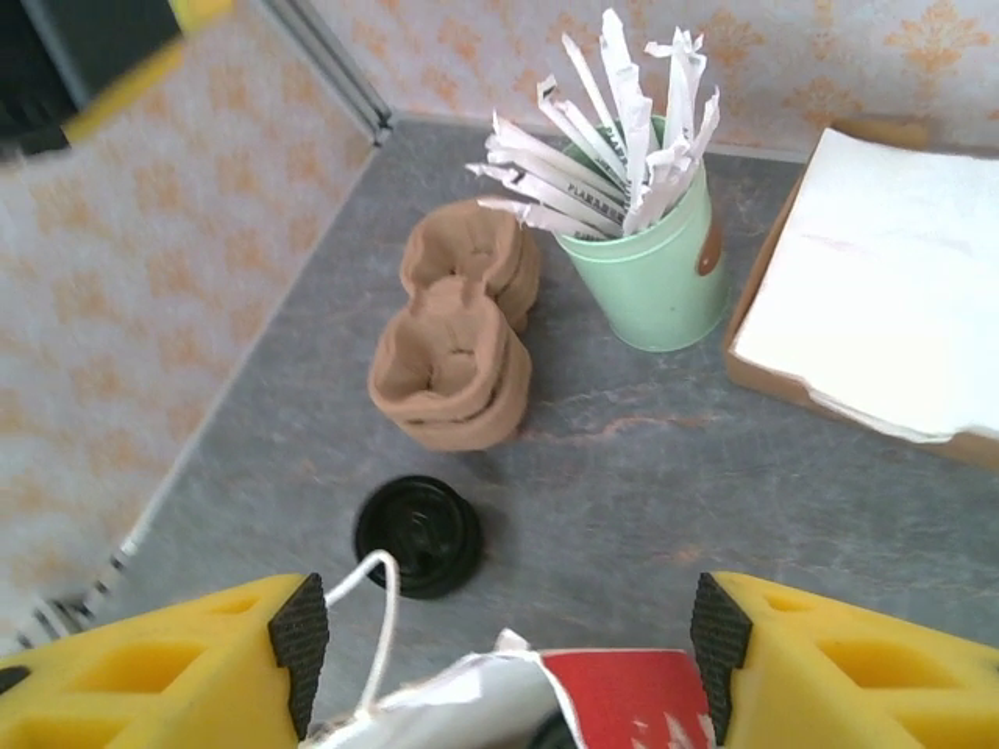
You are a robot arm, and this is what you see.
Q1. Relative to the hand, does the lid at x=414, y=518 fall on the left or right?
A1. left

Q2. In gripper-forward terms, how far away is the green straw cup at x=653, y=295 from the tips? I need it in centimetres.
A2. about 34.0 centimetres

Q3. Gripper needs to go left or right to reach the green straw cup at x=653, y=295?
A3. right

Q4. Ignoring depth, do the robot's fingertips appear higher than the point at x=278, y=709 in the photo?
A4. yes

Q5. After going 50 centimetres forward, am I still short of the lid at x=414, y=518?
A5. no

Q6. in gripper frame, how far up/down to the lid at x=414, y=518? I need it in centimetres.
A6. down 24.4 centimetres

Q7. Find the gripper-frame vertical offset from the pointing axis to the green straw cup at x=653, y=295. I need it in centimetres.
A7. down 6.9 centimetres

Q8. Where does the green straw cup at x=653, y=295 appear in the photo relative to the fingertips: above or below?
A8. above

